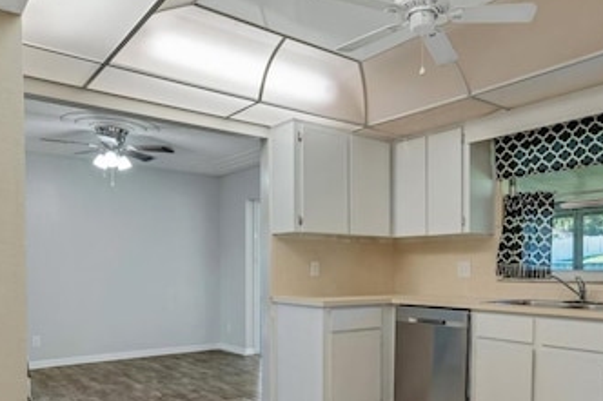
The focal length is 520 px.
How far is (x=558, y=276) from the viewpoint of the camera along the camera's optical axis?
132 inches

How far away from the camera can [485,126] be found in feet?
12.2

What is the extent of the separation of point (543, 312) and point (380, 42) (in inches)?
78.3

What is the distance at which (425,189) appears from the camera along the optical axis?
4116 millimetres

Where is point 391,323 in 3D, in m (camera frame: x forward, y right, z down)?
(3.85, 0.69, 0.94)

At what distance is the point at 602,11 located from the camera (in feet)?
8.27

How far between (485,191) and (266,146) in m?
1.76

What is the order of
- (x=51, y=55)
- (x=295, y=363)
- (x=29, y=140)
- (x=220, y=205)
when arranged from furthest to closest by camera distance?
(x=220, y=205)
(x=29, y=140)
(x=295, y=363)
(x=51, y=55)

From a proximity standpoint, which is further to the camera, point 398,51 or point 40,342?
point 40,342

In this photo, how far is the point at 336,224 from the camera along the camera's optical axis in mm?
4110

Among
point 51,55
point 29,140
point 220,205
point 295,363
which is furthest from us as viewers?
point 220,205

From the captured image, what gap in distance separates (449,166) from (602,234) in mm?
1234

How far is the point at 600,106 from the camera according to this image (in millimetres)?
2988

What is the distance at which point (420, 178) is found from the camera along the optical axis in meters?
4.18

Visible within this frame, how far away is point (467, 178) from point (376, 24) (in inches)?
51.9

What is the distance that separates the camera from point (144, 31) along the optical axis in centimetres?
321

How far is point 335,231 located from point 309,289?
546 mm

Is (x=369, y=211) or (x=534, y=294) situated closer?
(x=534, y=294)

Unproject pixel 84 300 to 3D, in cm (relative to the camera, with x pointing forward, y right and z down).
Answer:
(670, -250, 122)

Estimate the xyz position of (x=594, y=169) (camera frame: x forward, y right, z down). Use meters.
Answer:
(3.25, 1.96, -0.21)

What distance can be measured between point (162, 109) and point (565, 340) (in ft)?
9.88

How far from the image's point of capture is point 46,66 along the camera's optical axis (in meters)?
3.31

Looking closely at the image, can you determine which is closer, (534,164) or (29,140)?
(534,164)
